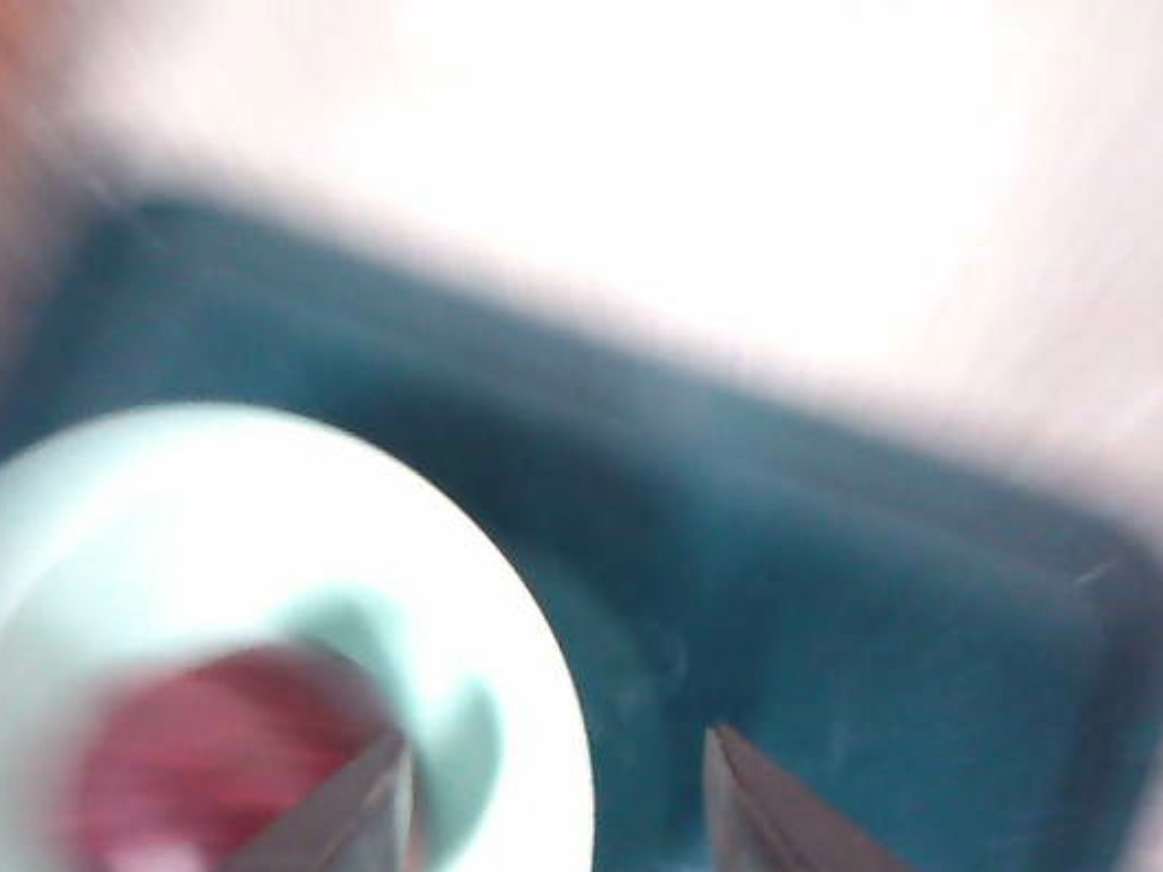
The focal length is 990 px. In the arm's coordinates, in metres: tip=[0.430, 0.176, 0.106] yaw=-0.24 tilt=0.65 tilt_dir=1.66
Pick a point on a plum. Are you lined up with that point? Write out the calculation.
Plum: at (194, 782)
Where the gripper would land if lowered vertically: (646, 767)
Offset right in the picture ≈ -0.075 m
Offset up in the picture ≈ -0.004 m
Picture right, in the arm's axes = (cos(yaw), sin(yaw)) = (cos(-0.24), sin(-0.24)) = (0.971, -0.238)
Picture up, in the arm's axes = (-sin(yaw), cos(yaw)) = (0.238, 0.971)
Move = offset right * picture right + offset up * picture up = -0.075 * (0.971, -0.238) + (-0.004) * (0.238, 0.971) = (-0.074, 0.014) m
Goal = tip + move = (0.430, 0.176) + (-0.074, 0.014) = (0.356, 0.190) m
Distance to move = sqrt((-0.074)^2 + 0.014^2) = 0.075 m
Lined up (within 0.02 m)? 0.075 >= 0.02, so no
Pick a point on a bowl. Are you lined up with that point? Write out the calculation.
Bowl: at (512, 729)
Where the gripper would land if lowered vertically: (646, 767)
Offset right in the picture ≈ -0.022 m
Offset up in the picture ≈ 0.006 m
Picture right, in the arm's axes = (cos(yaw), sin(yaw)) = (cos(-0.24), sin(-0.24)) = (0.971, -0.238)
Picture up, in the arm's axes = (-sin(yaw), cos(yaw)) = (0.238, 0.971)
Move = offset right * picture right + offset up * picture up = -0.022 * (0.971, -0.238) + 0.006 * (0.238, 0.971) = (-0.020, 0.011) m
Goal = tip + move = (0.430, 0.176) + (-0.020, 0.011) = (0.410, 0.187) m
Distance to move = sqrt((-0.020)^2 + 0.011^2) = 0.023 m
Lined up (within 0.02 m)? 0.023 >= 0.02, so no
